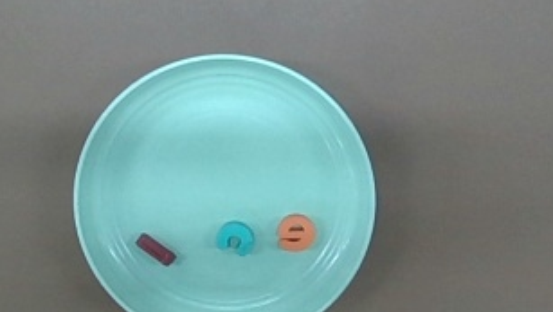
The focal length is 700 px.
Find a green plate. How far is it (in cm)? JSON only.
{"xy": [215, 141], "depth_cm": 47.0}
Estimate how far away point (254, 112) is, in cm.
46.5
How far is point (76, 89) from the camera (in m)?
0.467
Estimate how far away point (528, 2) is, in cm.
45.9
